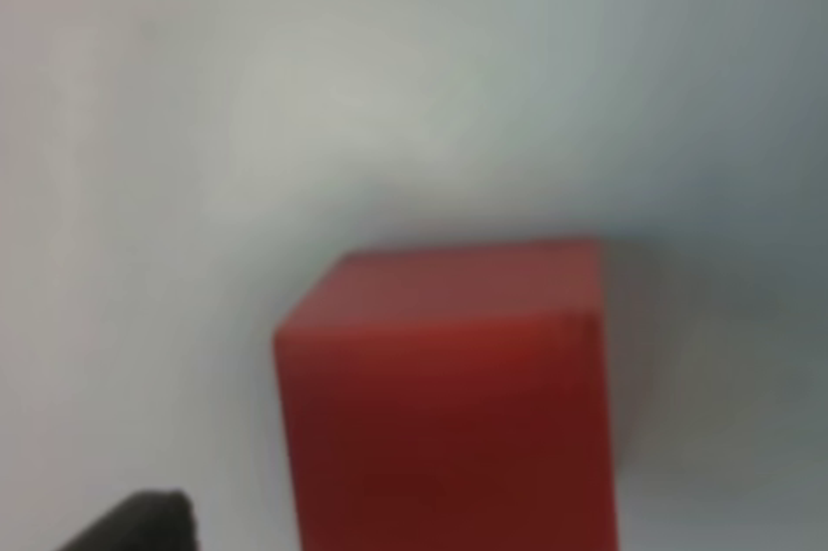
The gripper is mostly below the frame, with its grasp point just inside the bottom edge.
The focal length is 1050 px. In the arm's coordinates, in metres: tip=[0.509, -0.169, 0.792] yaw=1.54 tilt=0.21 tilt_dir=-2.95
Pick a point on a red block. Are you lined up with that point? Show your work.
Red block: pixel (443, 369)
Where the gripper would land: (568, 498)
Gap right in the image ≈ -0.015 m
Gap up in the image ≈ 0.017 m
Image right, in the arm's axes = (cos(yaw), sin(yaw)) = (cos(1.54), sin(1.54)) = (0.031, 1.000)
Image up, in the arm's axes = (-sin(yaw), cos(yaw)) = (-1.000, 0.031)
Move = gap right * image right + gap up * image up = -0.015 * (0.031, 1.000) + 0.017 * (-1.000, 0.031) = (-0.017, -0.014) m
Goal = tip + move = (0.509, -0.169) + (-0.017, -0.014) = (0.492, -0.183) m
Length of the move = sqrt((-0.017)^2 + (-0.014)^2) = 0.022 m
Lined up (within 0.02 m)? 0.022 >= 0.02, so no
